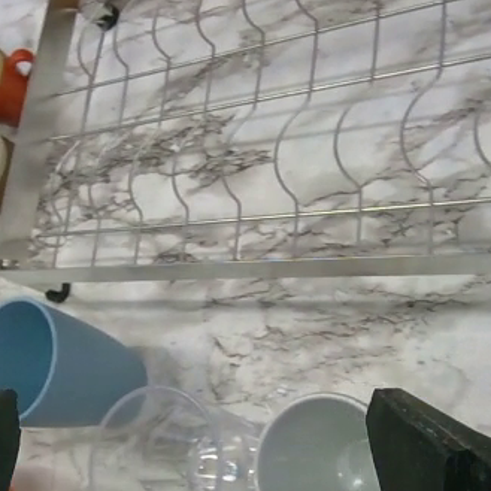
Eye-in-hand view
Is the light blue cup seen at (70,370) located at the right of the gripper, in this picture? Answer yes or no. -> no
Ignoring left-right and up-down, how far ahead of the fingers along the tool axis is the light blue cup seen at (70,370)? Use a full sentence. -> In the gripper's forward direction, the gap from the tips to the light blue cup seen at (70,370) measures 0.119 m.
